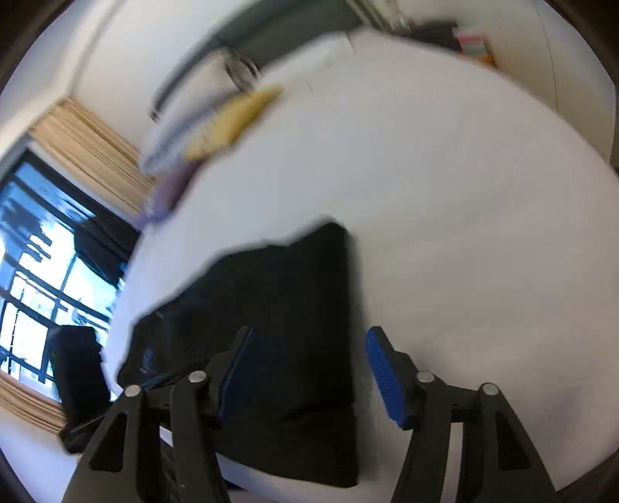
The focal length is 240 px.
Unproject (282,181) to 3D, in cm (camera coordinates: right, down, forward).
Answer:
(-4.9, -16.4, 44.1)

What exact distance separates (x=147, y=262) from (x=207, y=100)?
112.1 cm

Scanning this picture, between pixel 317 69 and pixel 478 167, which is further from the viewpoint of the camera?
pixel 317 69

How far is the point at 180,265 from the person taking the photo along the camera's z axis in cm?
55.8

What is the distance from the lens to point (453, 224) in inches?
7.73

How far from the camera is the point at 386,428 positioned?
5.68 inches

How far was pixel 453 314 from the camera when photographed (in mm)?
162

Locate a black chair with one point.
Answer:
(76, 380)

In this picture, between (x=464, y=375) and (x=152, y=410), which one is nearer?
(x=152, y=410)

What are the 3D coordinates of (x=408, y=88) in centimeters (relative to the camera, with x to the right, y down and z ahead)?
(21.7, -38.1, 36.8)

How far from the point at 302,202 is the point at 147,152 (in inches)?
71.47

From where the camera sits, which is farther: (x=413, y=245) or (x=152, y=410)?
(x=413, y=245)

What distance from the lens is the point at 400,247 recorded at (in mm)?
222

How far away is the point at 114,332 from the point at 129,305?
21.2cm

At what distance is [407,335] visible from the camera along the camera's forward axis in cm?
17.7

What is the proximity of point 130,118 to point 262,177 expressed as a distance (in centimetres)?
272.0

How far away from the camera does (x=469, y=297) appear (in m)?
0.160

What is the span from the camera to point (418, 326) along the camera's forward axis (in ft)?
0.577
